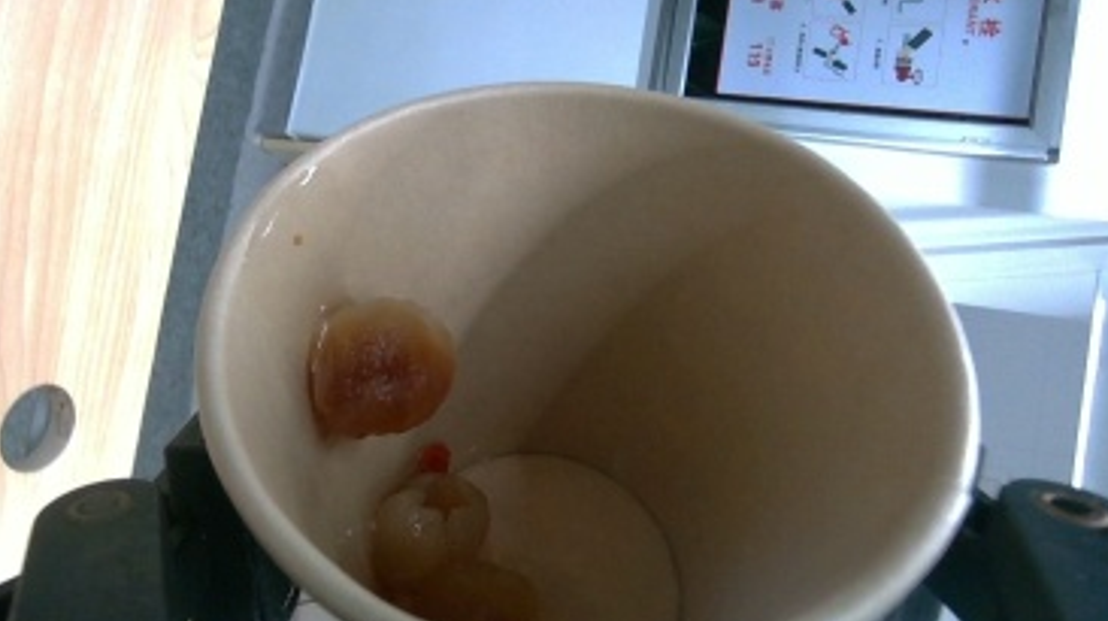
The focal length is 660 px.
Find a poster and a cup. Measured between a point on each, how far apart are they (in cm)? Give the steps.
Poster: pixel (870, 34), depth: about 135.0 cm
Cup: pixel (703, 422), depth: about 12.7 cm
Gap in the image plane: about 98.7 cm
Depth gap = 135.0 - 12.7 = 122.3 cm
Straight-line distance = sqrt(gap in the image plane^2 + depth gap^2) = sqrt(98.7^2 + 122.3^2) = 157.2 cm
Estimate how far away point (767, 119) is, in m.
1.379
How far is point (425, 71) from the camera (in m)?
1.544
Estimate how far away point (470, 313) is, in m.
0.134
